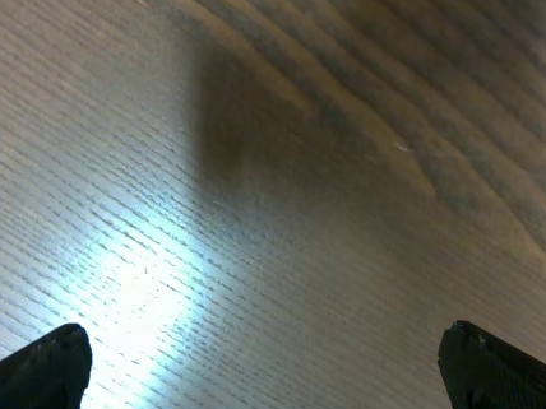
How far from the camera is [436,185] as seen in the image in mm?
172

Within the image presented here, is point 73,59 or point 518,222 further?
point 518,222

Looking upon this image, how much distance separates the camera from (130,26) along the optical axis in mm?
152

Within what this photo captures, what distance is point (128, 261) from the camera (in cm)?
16.9

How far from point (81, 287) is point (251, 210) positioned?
7.7 cm

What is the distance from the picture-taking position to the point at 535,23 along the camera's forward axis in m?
0.16

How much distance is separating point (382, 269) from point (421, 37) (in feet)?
0.31

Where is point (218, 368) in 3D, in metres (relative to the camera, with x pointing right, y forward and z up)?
(-0.024, 0.181, -0.072)

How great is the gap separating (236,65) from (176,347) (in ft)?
0.39

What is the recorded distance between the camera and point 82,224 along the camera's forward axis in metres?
0.17

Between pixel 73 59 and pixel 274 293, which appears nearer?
pixel 73 59

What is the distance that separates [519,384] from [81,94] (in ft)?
0.52

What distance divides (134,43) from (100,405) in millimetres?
153

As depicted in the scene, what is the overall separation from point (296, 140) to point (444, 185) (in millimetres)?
64

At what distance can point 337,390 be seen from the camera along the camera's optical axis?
7.36 inches

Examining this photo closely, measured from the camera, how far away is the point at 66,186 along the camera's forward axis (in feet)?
0.53

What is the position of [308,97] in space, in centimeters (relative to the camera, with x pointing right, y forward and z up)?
(1.4, 16.1, 4.2)

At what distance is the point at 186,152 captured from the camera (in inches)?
6.38

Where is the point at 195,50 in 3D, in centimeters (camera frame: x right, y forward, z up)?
(-2.9, 15.5, 5.8)

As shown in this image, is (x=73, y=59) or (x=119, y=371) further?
(x=119, y=371)

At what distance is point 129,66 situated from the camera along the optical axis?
15.4 centimetres
